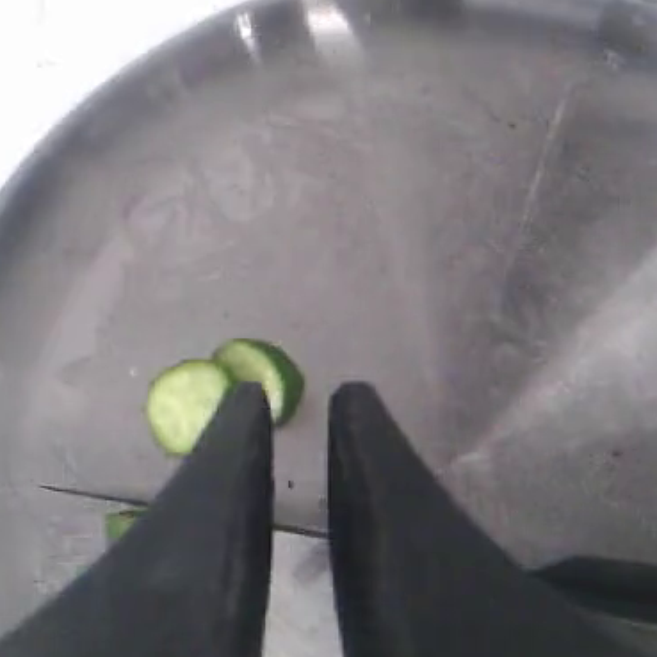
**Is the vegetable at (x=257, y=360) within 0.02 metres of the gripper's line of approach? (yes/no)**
No.

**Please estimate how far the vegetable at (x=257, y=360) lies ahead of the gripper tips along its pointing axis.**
8.7 centimetres.

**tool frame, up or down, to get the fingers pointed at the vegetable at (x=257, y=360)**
Down.

